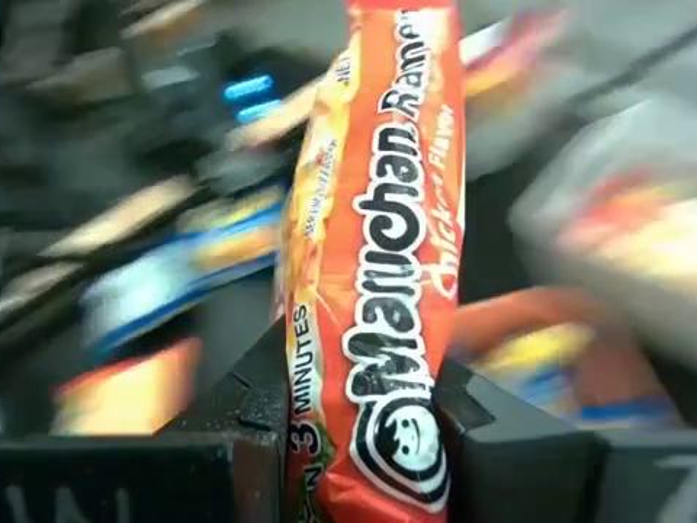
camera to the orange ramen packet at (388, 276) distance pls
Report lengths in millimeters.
It's about 81 millimeters away.
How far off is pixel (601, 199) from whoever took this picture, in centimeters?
39.7 centimeters from the camera.
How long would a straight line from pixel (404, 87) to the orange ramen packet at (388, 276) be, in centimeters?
Roughly 4.2 centimeters in a straight line.
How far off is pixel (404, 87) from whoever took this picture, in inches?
Somewhere near 3.9 inches.
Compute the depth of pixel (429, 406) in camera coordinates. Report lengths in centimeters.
It's about 7.1 centimeters away.
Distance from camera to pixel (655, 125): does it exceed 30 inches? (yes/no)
no
